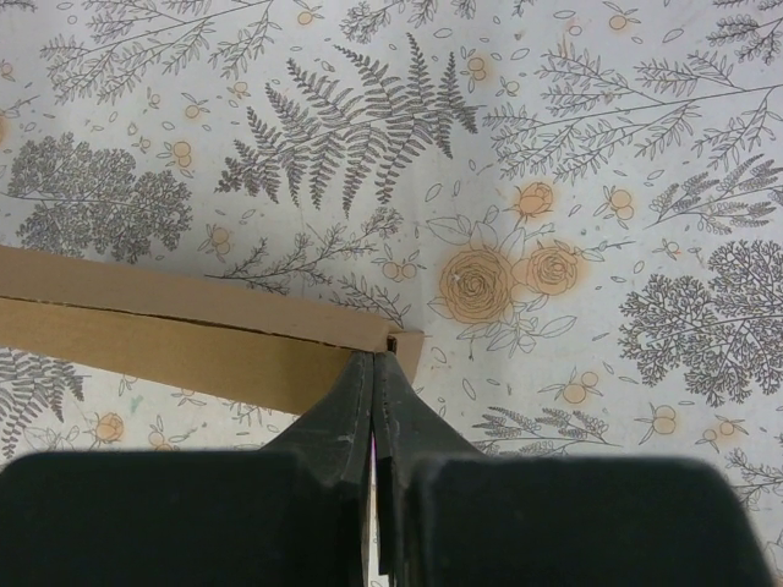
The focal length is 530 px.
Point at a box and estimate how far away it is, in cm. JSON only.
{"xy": [245, 345], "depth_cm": 16.6}
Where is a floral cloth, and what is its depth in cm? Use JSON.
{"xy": [569, 180], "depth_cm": 28.7}
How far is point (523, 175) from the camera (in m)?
0.29
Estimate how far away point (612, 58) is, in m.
0.29
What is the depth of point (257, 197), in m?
0.31
